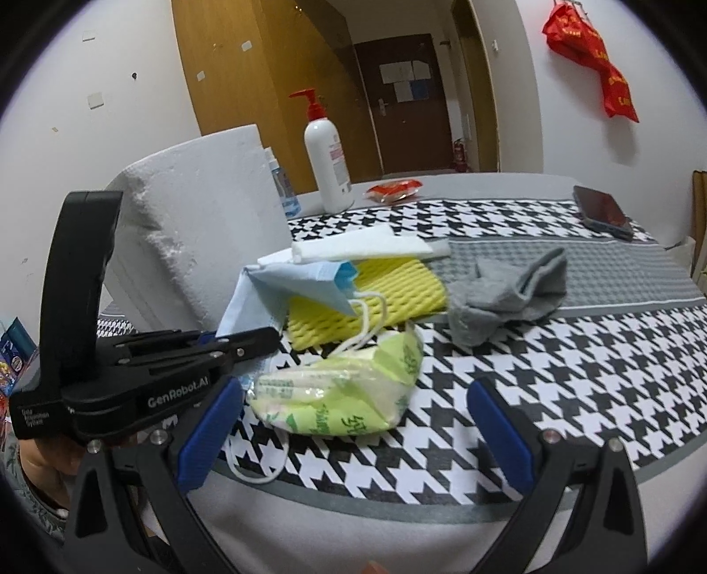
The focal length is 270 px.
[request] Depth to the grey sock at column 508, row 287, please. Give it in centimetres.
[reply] 12.3 cm from the camera.
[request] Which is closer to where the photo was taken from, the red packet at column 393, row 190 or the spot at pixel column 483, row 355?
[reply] Closer: the spot at pixel column 483, row 355
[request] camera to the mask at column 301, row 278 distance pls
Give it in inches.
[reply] Around 6.3 in.
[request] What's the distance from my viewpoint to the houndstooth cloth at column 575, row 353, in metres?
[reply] Its depth is about 0.124 m.
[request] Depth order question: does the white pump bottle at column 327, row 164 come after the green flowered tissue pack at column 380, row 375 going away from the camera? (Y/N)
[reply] Y
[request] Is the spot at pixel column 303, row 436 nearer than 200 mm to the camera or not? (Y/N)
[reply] Y
